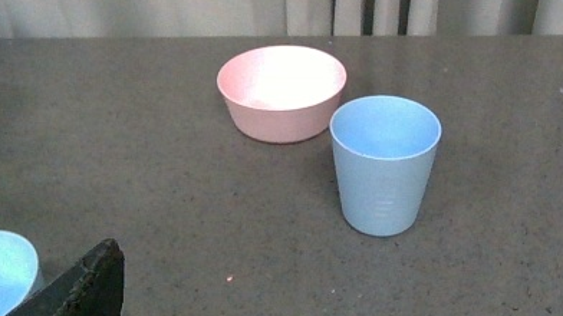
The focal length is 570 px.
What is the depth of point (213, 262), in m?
0.403
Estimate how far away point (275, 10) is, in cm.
70.1
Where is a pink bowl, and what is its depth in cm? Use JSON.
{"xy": [280, 88], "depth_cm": 58.9}
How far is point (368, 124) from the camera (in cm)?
43.2
